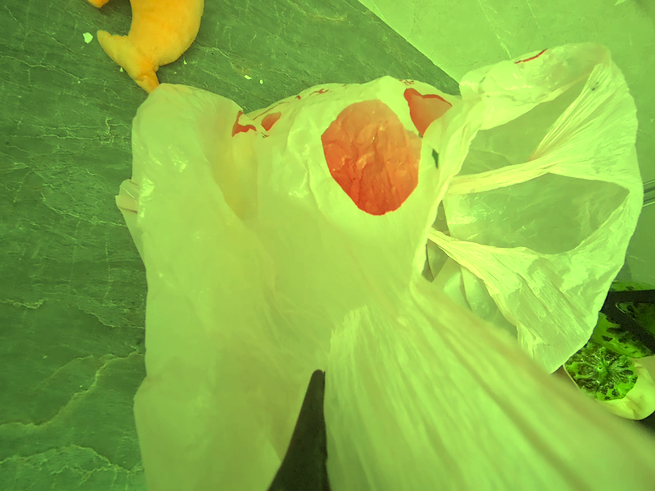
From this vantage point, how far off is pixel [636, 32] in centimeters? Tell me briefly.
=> Approximately 41.0 cm.
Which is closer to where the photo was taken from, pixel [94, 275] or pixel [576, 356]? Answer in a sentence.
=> The nearer one is pixel [94, 275].
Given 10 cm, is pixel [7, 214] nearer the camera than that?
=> no
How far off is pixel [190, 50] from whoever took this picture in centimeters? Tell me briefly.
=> Around 26.4 cm.
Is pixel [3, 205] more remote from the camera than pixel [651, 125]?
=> no
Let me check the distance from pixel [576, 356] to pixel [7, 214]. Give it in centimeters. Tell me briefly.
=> Roughly 52.7 cm in a straight line.
